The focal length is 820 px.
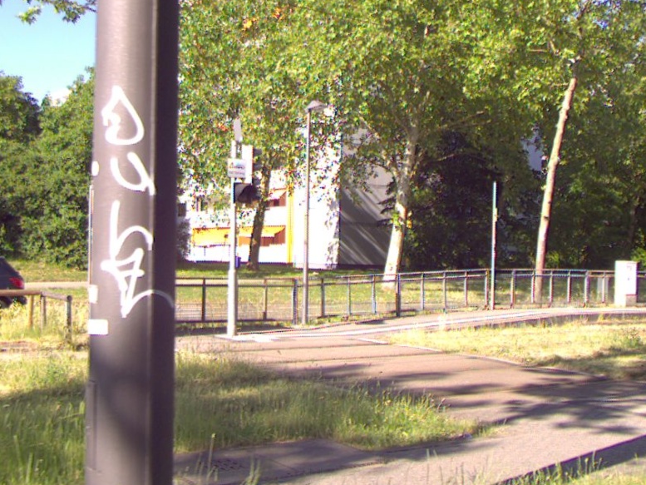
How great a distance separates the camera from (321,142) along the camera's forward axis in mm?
51367

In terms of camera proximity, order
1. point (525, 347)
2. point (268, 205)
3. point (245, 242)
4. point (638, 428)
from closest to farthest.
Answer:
point (638, 428)
point (525, 347)
point (245, 242)
point (268, 205)

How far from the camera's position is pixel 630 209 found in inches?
2531

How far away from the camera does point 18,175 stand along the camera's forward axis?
3734 centimetres

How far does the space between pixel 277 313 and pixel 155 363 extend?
46.6 feet

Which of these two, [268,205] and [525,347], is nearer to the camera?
[525,347]

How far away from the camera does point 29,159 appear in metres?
38.0

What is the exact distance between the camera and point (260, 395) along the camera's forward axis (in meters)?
8.05

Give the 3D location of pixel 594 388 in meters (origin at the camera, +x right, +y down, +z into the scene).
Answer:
(2.94, 1.54, 9.35)

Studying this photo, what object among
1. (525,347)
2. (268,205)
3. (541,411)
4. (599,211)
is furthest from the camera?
(268,205)

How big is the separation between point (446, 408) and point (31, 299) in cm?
878

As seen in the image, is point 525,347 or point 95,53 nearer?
point 95,53

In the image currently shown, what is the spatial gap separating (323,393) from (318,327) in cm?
844

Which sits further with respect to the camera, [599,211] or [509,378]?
[599,211]

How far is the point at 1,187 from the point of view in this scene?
36.8m

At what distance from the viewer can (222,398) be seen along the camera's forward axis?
7845 millimetres

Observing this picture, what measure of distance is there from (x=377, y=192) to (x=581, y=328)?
46.0 m

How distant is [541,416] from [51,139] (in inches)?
1430

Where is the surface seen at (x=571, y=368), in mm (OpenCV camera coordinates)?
(3194, 1576, 11047)

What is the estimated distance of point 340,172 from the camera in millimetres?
53894

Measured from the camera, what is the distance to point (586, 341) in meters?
13.9

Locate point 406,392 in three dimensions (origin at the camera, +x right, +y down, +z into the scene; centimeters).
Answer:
(77, 135, 777)

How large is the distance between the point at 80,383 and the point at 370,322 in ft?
29.6
